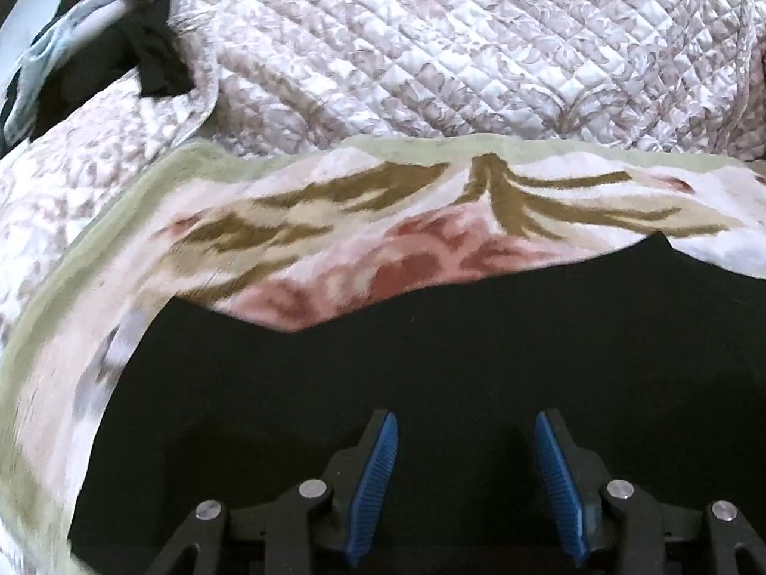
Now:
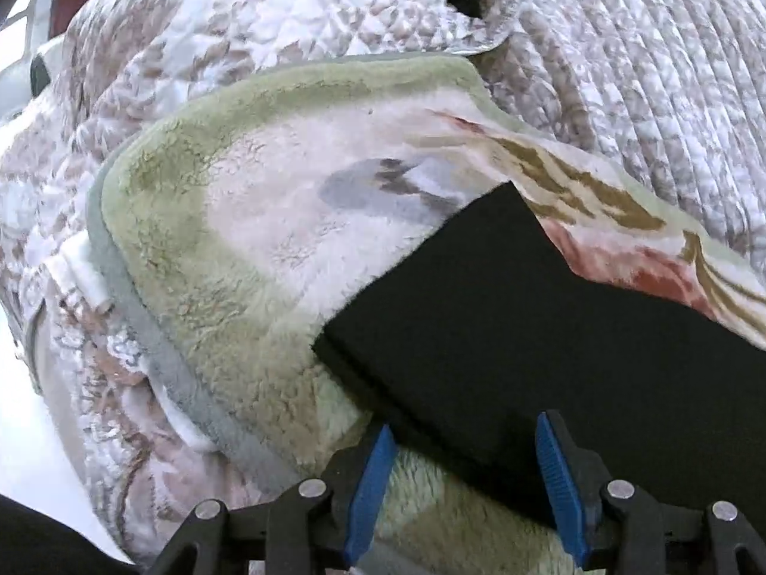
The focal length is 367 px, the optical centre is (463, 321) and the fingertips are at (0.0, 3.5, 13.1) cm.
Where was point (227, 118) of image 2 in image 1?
[9, 389]
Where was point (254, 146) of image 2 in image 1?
[30, 398]
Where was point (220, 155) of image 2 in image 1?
[17, 422]
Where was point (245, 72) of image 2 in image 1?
[9, 331]
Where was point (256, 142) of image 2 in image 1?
[29, 395]
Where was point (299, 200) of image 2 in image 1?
[65, 423]
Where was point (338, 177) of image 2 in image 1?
[81, 382]
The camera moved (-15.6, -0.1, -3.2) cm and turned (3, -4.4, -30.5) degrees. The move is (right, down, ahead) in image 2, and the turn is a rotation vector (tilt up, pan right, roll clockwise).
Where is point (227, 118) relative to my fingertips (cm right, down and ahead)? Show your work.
Match in image 1: (9, 389)
Lens distortion: too large to triangulate
Depth ≈ 14.3 cm
Right of the camera ≈ -12.6 cm
Down from the camera ≈ -10.8 cm
From the fingertips = (right, down, depth) − fingertips = (-12.6, -10.8, 14.3) − (0.0, 3.5, 13.1) = (-12.6, -14.3, 1.2) cm
Between the fingers? no
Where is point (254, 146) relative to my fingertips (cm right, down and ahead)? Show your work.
Match in image 1: (30, 398)
Lens distortion: too large to triangulate
Depth ≈ 15.8 cm
Right of the camera ≈ -11.3 cm
Down from the camera ≈ -9.5 cm
From the fingertips = (right, down, depth) − fingertips = (-11.3, -9.5, 15.8) − (0.0, 3.5, 13.1) = (-11.3, -13.0, 2.7) cm
Between the fingers? no
